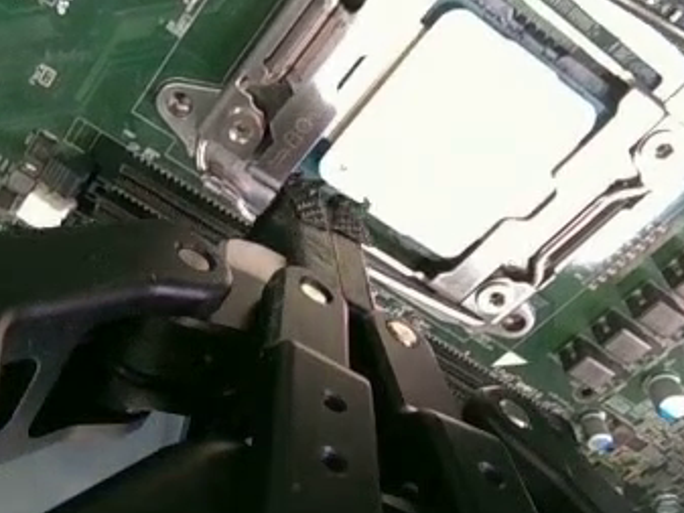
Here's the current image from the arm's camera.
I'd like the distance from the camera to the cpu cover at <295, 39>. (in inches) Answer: 5.9
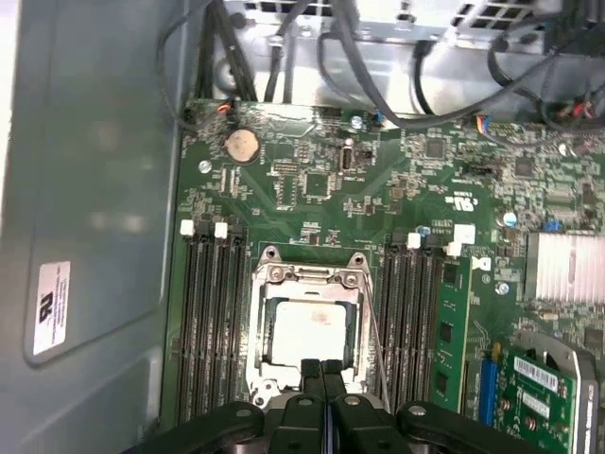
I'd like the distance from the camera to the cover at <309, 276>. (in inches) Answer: 9.1
